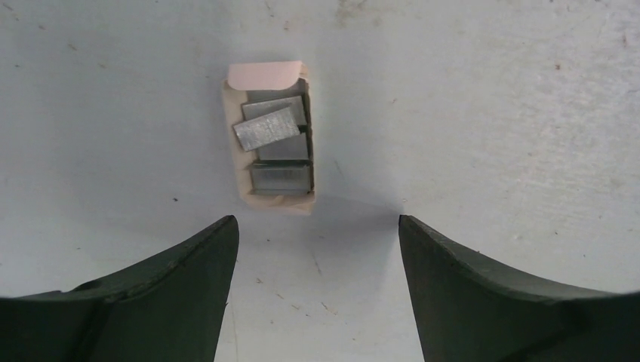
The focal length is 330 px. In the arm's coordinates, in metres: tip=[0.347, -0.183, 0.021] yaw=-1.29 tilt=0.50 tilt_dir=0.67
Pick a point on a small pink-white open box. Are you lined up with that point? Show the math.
Small pink-white open box: pixel (275, 200)
Spot straight below the gripper: (323, 208)
Error right in the picture ≈ -0.019 m
Error up in the picture ≈ 0.009 m
Picture right, in the arm's axes = (cos(yaw), sin(yaw)) = (cos(-1.29), sin(-1.29)) = (0.277, -0.961)
Picture up, in the arm's axes = (-sin(yaw), cos(yaw)) = (0.961, 0.277)
Move = error right * picture right + error up * picture up = -0.019 * (0.277, -0.961) + 0.009 * (0.961, 0.277) = (0.003, 0.021) m
Target = tip + move = (0.347, -0.183) + (0.003, 0.021) = (0.350, -0.162) m
Distance to move = sqrt(0.003^2 + 0.021^2) = 0.021 m
Lined up (within 0.02 m)? 0.021 >= 0.02, so no
